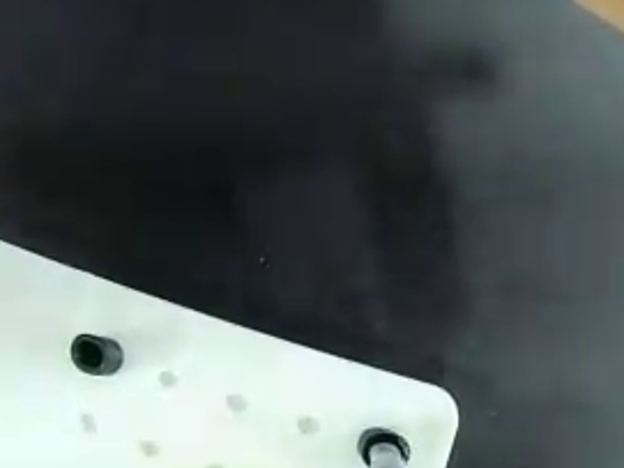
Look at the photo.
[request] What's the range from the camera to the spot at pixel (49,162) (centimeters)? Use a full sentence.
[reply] The spot at pixel (49,162) lies at roughly 14.9 centimetres from the camera.
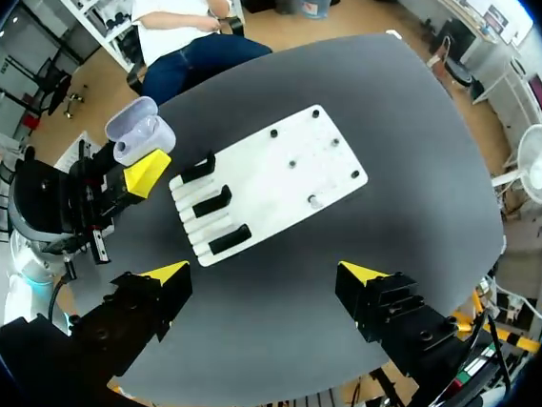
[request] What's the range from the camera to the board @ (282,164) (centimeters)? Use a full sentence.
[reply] The board @ (282,164) lies at roughly 30.9 centimetres from the camera.
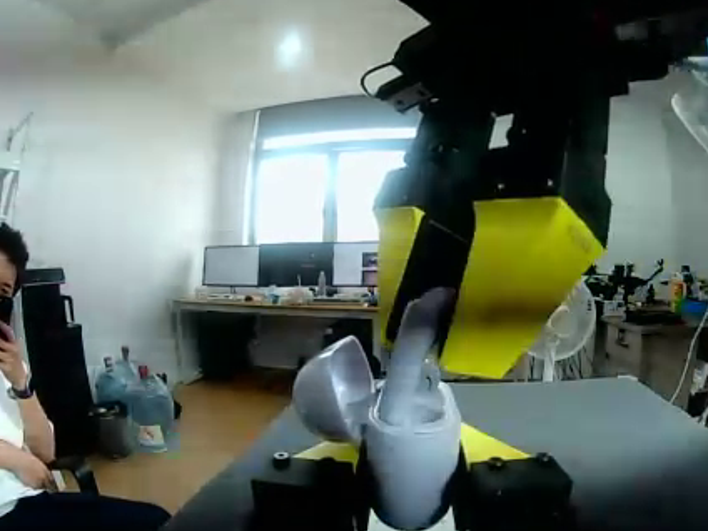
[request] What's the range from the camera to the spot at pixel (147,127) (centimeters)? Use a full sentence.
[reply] The spot at pixel (147,127) lies at roughly 223.5 centimetres from the camera.
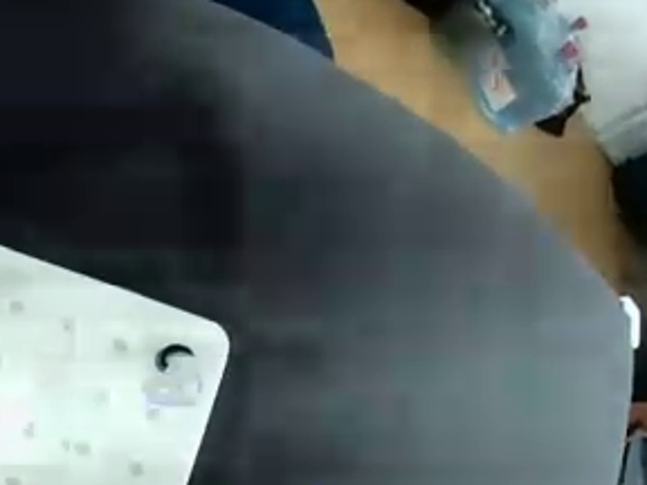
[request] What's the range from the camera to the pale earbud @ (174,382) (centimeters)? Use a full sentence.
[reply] The pale earbud @ (174,382) lies at roughly 15.9 centimetres from the camera.
